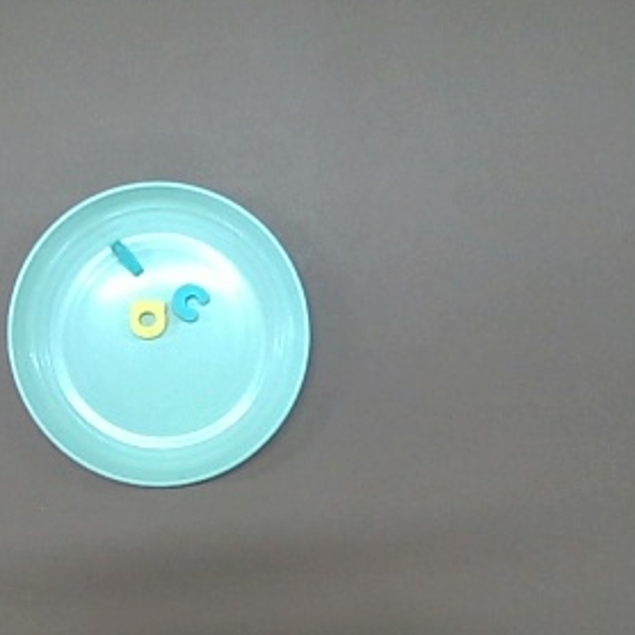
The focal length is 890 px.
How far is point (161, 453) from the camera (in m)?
0.597
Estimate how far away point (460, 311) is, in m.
0.593
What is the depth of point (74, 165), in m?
0.590
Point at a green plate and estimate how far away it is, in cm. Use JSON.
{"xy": [147, 407], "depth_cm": 59.8}
